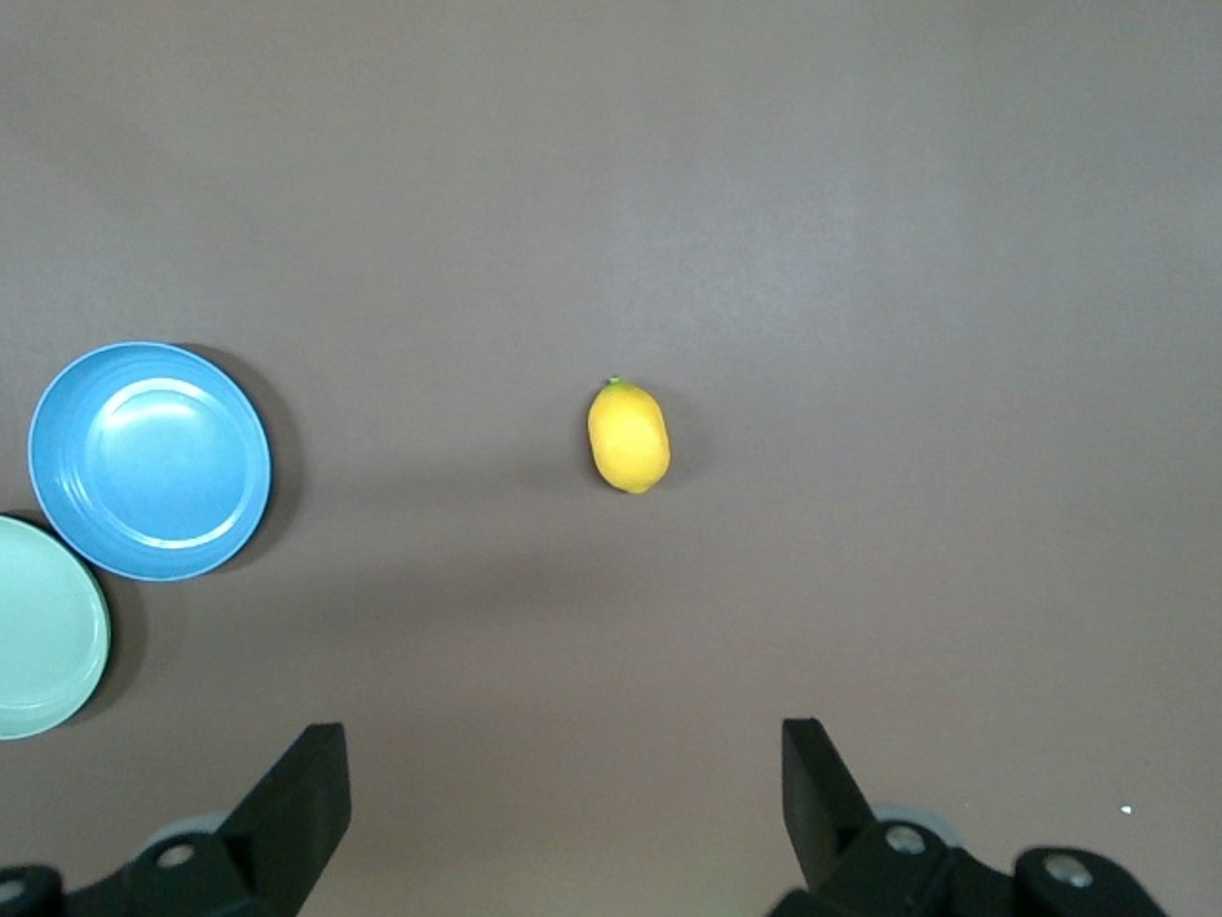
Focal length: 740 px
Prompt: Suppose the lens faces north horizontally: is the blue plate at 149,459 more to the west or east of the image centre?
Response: West

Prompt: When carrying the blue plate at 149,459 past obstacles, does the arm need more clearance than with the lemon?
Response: Yes

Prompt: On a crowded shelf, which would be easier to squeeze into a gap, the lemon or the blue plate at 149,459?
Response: The lemon

